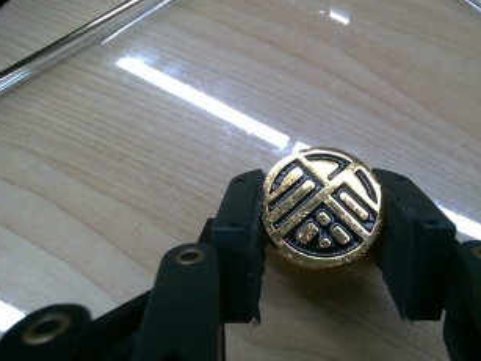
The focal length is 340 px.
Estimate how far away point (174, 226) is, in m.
0.118
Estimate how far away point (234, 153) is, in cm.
12.8
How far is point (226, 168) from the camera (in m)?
0.126
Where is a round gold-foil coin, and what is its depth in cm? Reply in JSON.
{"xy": [323, 215], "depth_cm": 7.9}
